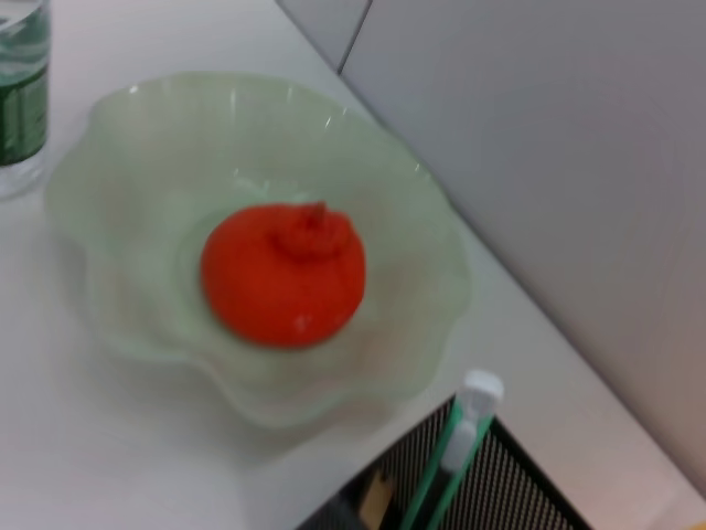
1. Estimate the camera's range to the point at 635,428. Answer in centimetres.
42.9
2. Work out how far the fruit plate near 134,123 is from the camera's viewpoint. Answer in centimetres.
36.0
3. Quick check: how far is the point at 607,74 from the orange near 284,273 in centimetres?
20.7
